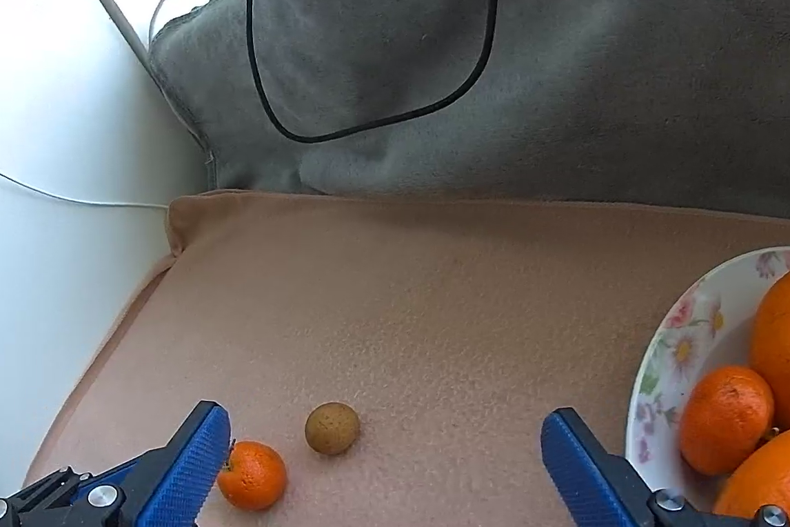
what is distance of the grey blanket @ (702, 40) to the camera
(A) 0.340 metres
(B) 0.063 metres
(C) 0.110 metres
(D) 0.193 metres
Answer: C
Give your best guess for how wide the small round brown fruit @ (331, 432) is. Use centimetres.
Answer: 2.7 centimetres
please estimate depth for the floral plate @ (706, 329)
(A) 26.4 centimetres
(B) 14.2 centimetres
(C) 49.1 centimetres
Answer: B
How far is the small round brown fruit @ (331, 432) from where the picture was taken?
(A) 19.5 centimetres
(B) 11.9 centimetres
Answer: A
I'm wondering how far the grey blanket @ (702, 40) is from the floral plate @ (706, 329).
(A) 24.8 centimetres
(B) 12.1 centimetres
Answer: B
